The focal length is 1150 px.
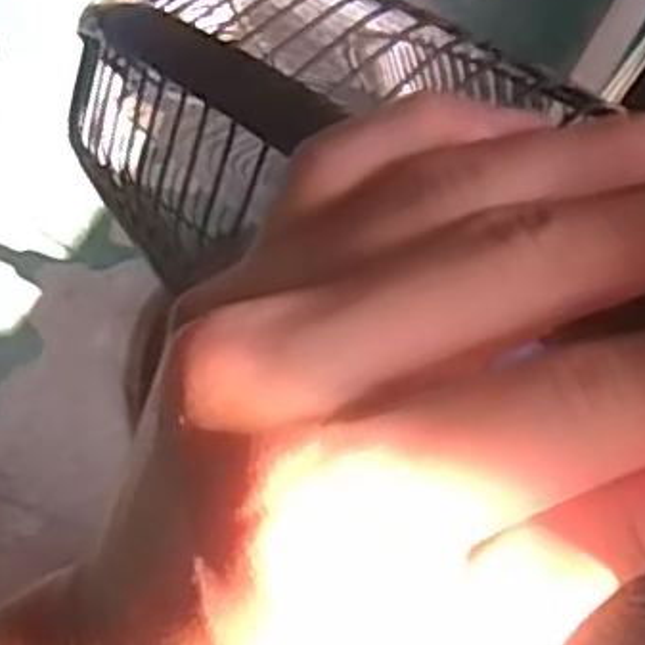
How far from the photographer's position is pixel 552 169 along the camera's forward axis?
0.20 m

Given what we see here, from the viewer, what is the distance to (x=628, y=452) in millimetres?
173

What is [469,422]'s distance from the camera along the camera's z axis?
0.555ft

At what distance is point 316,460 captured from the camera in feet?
0.54

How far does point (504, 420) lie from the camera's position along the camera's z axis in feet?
0.56

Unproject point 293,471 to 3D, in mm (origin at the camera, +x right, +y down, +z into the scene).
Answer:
(-4, 20, 164)

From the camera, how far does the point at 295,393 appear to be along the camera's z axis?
176mm

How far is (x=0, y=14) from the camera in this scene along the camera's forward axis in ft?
5.08

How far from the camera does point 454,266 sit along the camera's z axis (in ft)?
0.61

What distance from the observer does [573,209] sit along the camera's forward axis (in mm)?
192
